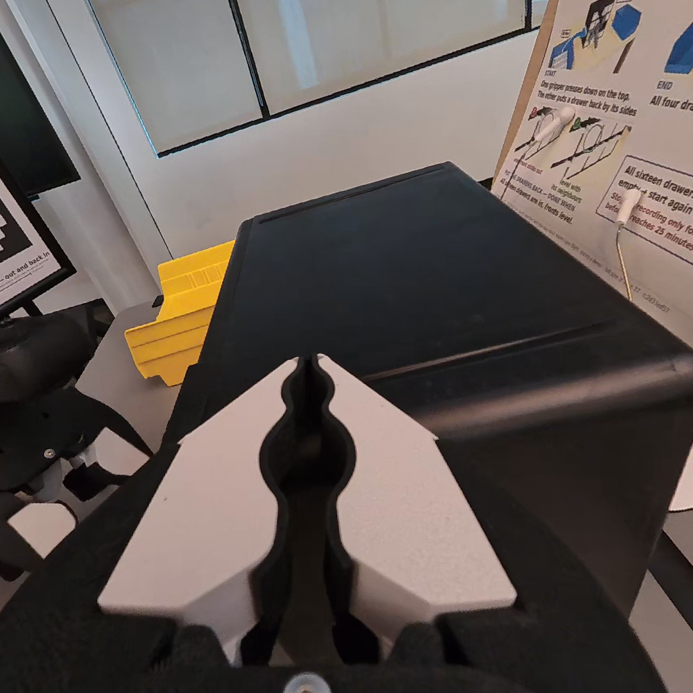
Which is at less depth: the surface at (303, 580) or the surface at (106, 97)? The surface at (303, 580).
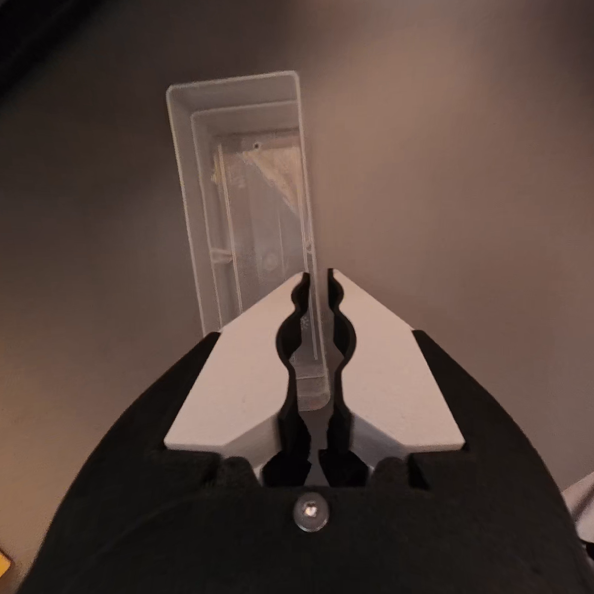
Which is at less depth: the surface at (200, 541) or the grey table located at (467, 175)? The surface at (200, 541).
